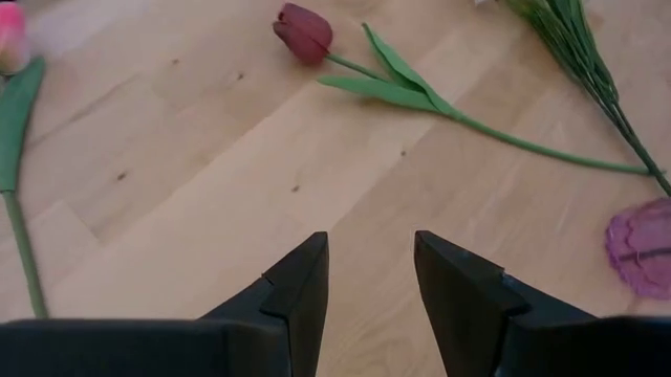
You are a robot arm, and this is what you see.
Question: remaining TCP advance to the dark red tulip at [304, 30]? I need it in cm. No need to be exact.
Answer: About 18 centimetres, forward only.

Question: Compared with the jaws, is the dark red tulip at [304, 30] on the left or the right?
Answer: That's left.

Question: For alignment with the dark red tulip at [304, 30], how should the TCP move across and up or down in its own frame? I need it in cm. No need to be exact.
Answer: The gripper should go 4 centimetres to the left and 8 centimetres up.

